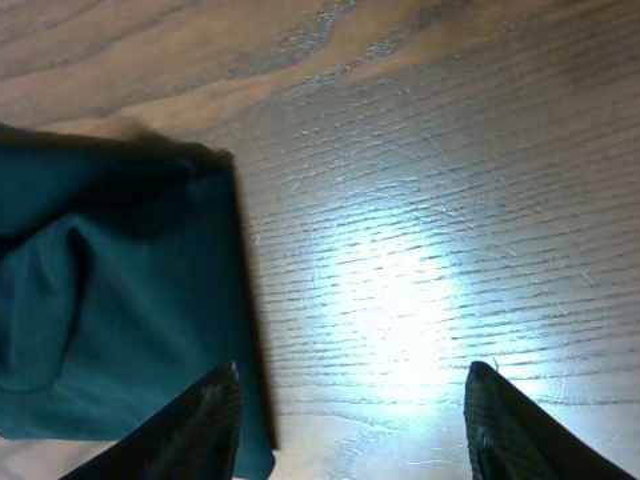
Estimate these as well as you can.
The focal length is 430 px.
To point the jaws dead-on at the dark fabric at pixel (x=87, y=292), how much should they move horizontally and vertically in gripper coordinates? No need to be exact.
Left: 6 inches; down: 2 inches.
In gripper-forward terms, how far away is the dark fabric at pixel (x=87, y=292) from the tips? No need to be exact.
About 5 inches.
